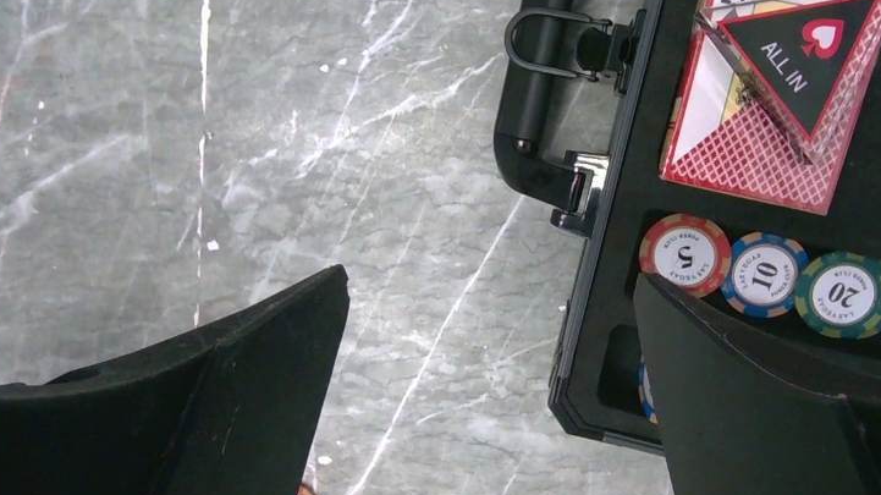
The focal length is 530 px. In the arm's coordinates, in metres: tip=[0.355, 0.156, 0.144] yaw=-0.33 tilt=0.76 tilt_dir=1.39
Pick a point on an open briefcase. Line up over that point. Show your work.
Open briefcase: at (587, 340)
Spot straight below the gripper: (535, 221)
Gap right in the picture ≈ 0.028 m
Gap up in the picture ≈ -0.045 m
Picture right, in the arm's axes = (cos(yaw), sin(yaw)) = (cos(-0.33), sin(-0.33)) = (0.946, -0.324)
Picture up, in the arm's axes = (-sin(yaw), cos(yaw)) = (0.324, 0.946)
Move = gap right × picture right + gap up × picture up = 0.028 × (0.946, -0.324) + (-0.045) × (0.324, 0.946) = (0.012, -0.052) m
Goal = tip + move = (0.355, 0.156) + (0.012, -0.052) = (0.367, 0.104) m
Distance to move = √(0.012² + (-0.052)²) = 0.053 m
Lined up before the move (within 0.02 m)? 0.053 ≥ 0.02, so no
